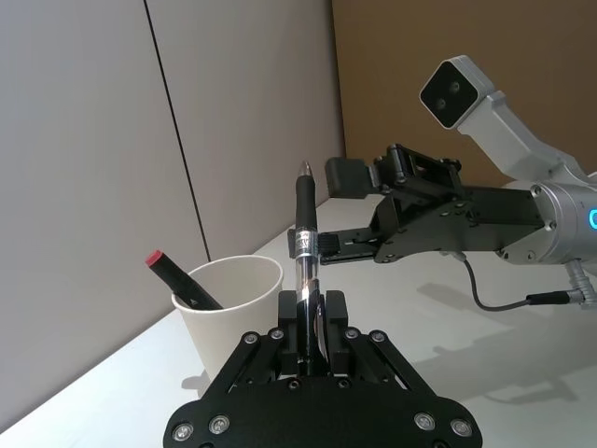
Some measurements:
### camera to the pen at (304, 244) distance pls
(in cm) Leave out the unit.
19

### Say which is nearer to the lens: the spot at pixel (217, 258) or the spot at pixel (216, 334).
spot at pixel (216, 334)

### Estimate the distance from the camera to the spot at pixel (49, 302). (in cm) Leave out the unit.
36

